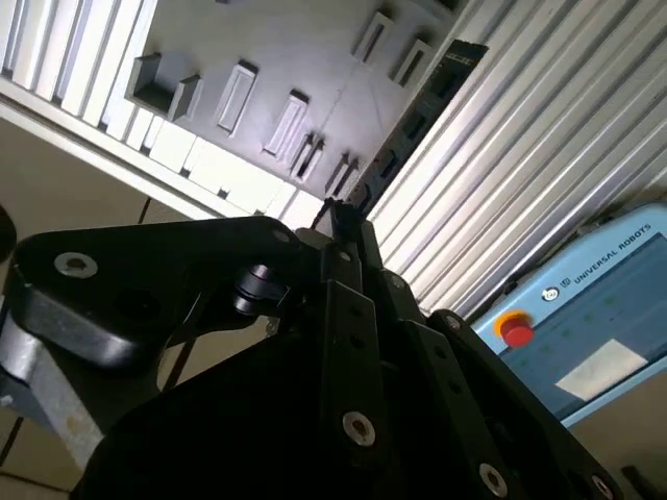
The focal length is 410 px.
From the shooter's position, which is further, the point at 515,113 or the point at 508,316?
the point at 508,316

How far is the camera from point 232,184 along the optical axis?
15.43 inches

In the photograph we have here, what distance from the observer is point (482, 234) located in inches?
16.45

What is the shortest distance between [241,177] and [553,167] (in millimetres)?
292

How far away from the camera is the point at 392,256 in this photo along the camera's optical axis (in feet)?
1.414

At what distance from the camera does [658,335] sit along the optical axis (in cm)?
44.0

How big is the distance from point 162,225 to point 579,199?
1.366 ft

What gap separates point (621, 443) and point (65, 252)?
2474 millimetres

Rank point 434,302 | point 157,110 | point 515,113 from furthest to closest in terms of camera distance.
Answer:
point 434,302 > point 515,113 > point 157,110

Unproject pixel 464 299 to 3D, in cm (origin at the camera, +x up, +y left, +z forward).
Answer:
(-5.6, -14.7, 45.7)

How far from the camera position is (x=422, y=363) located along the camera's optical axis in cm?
8.5

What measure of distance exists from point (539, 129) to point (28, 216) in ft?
1.629

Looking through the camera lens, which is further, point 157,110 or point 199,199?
point 199,199

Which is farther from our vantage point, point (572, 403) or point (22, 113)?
point (572, 403)

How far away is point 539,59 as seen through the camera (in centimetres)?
33.7

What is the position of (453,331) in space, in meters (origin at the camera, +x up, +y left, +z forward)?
(-0.022, -0.032, 0.109)

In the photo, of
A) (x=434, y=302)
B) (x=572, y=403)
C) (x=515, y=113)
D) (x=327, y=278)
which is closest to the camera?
(x=327, y=278)

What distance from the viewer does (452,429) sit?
6.9cm

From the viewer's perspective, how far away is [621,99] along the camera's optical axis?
1.151 ft

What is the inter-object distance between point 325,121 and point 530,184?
20.4 cm

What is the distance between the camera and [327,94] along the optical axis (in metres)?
0.343

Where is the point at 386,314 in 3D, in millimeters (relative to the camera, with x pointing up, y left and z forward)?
(-17, -14, 110)

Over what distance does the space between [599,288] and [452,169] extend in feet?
0.622
